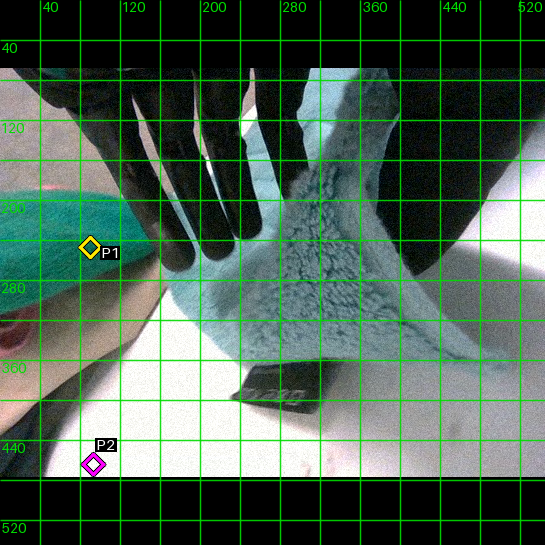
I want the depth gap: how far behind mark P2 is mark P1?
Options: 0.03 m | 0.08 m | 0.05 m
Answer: 0.03 m
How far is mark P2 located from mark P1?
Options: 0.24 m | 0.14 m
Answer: 0.14 m
